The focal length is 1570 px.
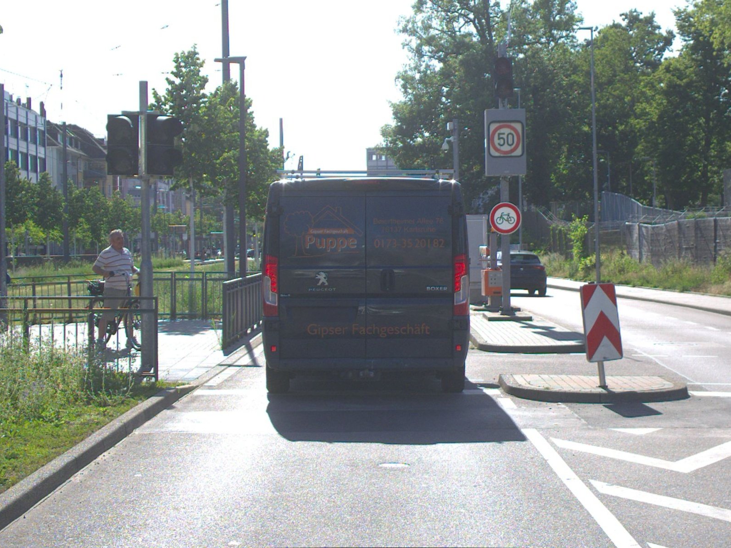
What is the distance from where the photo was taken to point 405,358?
1461 cm

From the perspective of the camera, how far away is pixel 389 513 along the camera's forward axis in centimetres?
884

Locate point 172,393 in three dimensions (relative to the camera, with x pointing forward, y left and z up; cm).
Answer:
(1497, 184, -113)

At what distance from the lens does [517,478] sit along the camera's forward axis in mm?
10309

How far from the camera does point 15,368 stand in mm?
14055

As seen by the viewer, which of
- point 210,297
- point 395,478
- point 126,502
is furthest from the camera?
point 210,297

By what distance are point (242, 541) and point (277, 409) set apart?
21.3ft

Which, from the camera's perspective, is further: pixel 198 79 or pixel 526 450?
pixel 198 79

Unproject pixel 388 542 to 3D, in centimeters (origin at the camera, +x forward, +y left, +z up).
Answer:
(801, -12, -137)

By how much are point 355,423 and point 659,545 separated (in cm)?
553

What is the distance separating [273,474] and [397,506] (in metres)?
1.45

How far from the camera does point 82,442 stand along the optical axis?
11.3m

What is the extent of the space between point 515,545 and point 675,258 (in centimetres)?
4579

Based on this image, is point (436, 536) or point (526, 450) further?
point (526, 450)

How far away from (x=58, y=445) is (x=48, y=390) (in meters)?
1.95

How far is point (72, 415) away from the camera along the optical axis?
12872 millimetres

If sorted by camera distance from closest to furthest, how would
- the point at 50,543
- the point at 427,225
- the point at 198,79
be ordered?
1. the point at 50,543
2. the point at 427,225
3. the point at 198,79

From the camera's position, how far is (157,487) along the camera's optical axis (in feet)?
32.1

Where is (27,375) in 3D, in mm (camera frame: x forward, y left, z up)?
(14450, 3106, -924)

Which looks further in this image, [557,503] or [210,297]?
[210,297]

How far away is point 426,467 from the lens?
10.8 metres

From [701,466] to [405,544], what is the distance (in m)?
3.51

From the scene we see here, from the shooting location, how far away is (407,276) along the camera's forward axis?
1456 centimetres
